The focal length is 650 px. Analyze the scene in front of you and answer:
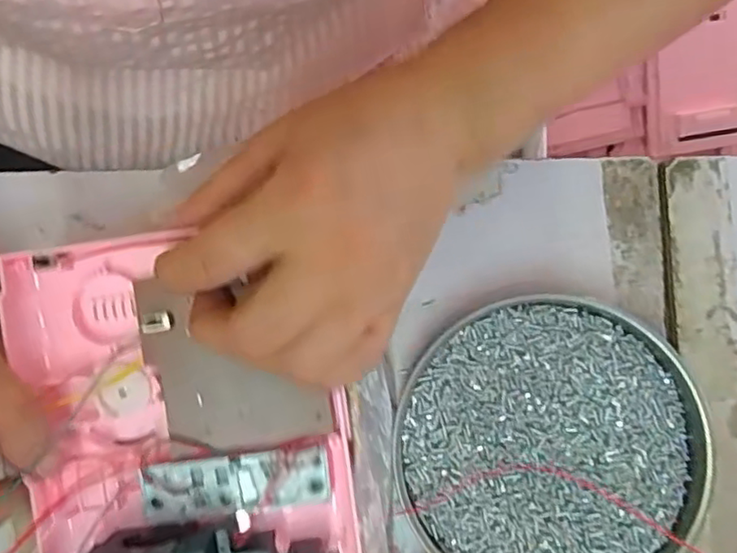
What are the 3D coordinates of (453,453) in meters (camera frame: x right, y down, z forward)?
(0.038, 0.081, 0.299)

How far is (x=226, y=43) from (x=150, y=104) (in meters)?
0.073

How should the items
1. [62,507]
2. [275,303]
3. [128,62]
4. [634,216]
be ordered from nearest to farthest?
1. [275,303]
2. [62,507]
3. [128,62]
4. [634,216]

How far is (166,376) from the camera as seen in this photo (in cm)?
26.7

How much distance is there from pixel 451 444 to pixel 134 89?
0.797 ft

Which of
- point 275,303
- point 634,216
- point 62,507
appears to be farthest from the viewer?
point 634,216

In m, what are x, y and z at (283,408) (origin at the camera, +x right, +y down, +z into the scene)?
(-0.036, 0.055, 0.271)

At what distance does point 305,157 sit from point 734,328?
22.1cm

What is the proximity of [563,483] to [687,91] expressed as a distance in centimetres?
50.2

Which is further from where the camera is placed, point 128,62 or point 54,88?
point 54,88

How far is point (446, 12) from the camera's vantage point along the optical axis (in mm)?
382

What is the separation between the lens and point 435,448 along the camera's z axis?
0.295 meters

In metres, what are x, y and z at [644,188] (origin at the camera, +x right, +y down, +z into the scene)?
(0.134, -0.043, 0.330)

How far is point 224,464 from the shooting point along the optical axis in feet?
0.850

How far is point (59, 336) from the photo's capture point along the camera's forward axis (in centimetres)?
26.7

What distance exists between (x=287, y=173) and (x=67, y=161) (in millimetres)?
184

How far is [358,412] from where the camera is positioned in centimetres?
27.3

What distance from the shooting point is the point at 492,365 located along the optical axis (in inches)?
11.96

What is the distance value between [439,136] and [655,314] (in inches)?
5.97

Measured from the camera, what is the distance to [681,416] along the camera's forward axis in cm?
30.2

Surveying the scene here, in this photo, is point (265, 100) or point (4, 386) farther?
point (265, 100)

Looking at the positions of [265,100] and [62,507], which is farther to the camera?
[265,100]

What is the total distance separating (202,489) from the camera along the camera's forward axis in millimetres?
260
